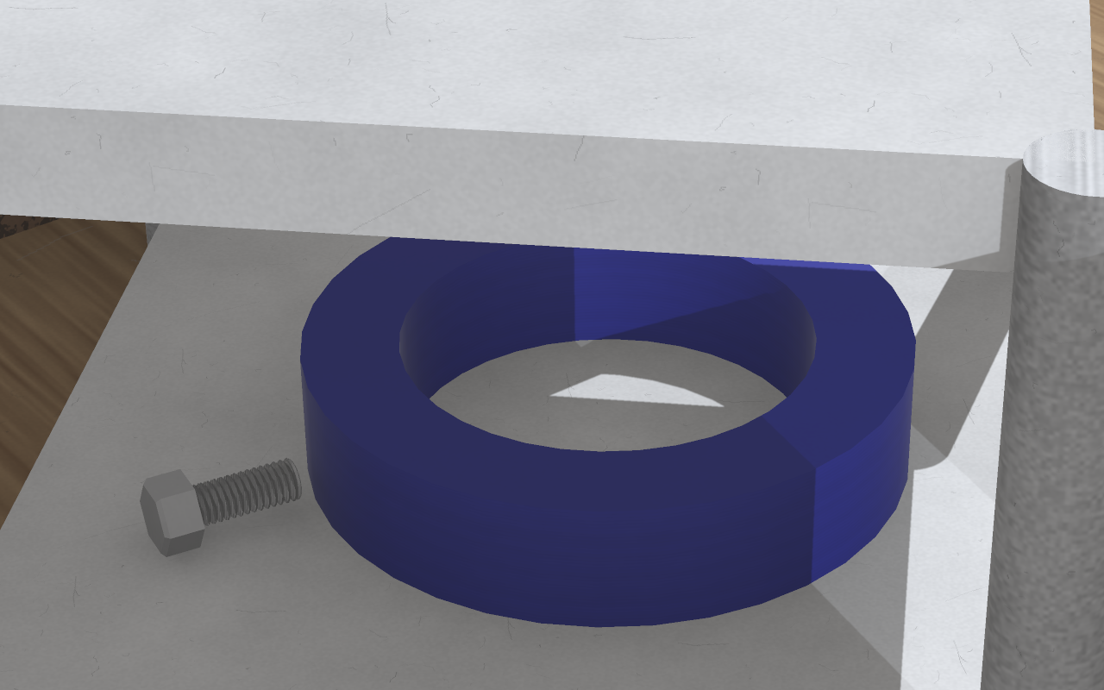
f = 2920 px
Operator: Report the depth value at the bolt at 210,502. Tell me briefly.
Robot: 20.3 inches from the camera.
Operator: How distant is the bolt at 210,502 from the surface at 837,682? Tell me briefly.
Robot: The distance is about 4.6 inches.
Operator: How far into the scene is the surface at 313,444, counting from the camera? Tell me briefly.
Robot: The surface at 313,444 sits about 20.6 inches away.
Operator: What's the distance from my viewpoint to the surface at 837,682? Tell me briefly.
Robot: 19.0 inches, roughly.
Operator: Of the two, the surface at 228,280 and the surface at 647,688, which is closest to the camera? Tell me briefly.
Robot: The surface at 647,688 is closest.
